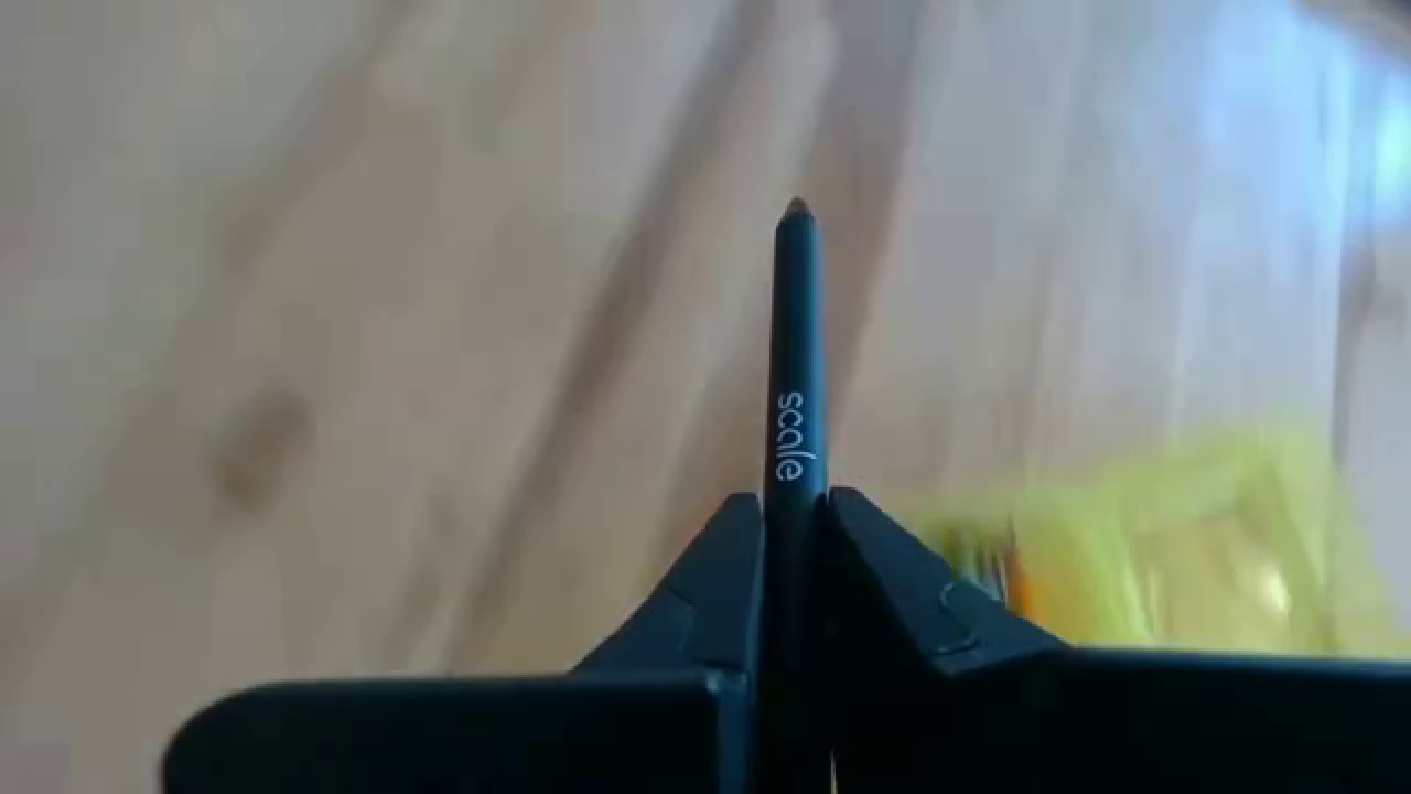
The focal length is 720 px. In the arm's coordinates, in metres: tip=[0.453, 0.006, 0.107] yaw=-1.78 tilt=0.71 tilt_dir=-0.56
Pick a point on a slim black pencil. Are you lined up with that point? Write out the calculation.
Slim black pencil: at (796, 398)
Spot straight below the gripper: (650, 567)
Offset right in the image ≈ 0.000 m
Offset up in the image ≈ 0.018 m
Image right, in the arm's axes = (cos(yaw), sin(yaw)) = (cos(-1.78), sin(-1.78)) = (-0.208, -0.978)
Image up, in the arm's axes = (-sin(yaw), cos(yaw)) = (0.978, -0.208)
Move = offset right × image right + offset up × image up = 0.000 × (-0.208, -0.978) + 0.018 × (0.978, -0.208) = (0.018, -0.004) m
Target = tip + move = (0.453, 0.006) + (0.018, -0.004) = (0.471, 0.002) m
Length of the move = √(0.018² + (-0.004)²) = 0.018 m
Lined up (within 0.02 m)? 0.018 < 0.02, so yes
